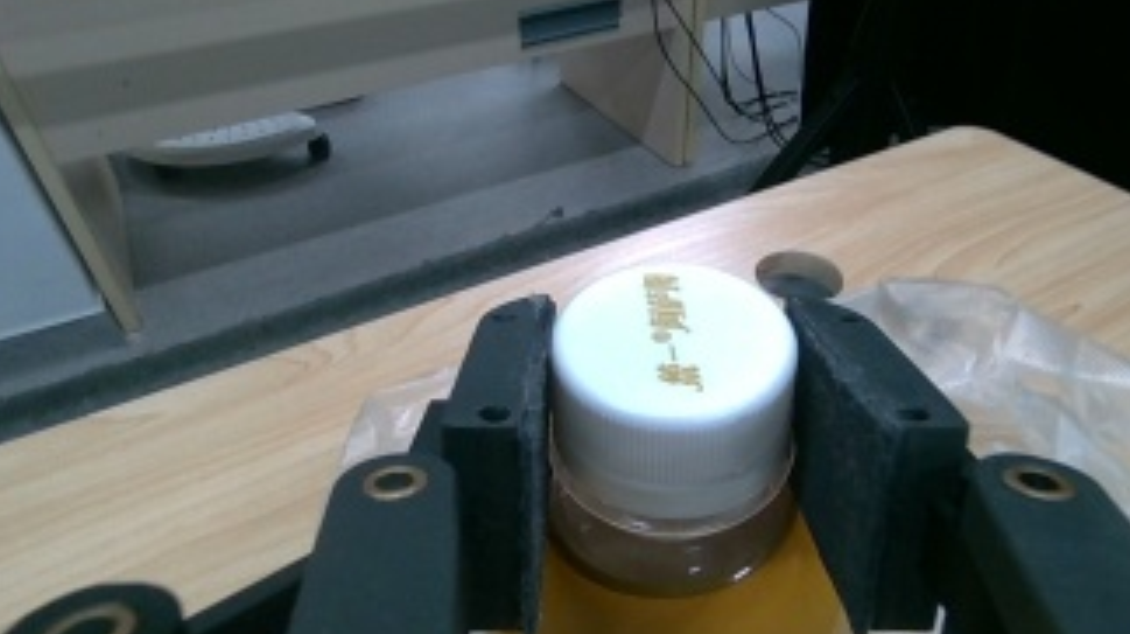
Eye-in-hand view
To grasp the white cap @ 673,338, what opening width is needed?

Looks like 1.0 in.

